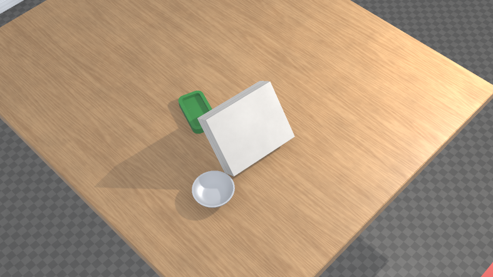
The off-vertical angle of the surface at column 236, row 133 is 39°.
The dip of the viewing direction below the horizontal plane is 53°.
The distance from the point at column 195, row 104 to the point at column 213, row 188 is 213 millimeters.
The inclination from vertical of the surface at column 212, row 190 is 90°.
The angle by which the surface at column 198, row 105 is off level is 0°.
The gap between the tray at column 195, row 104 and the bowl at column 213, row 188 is 112 millimeters.
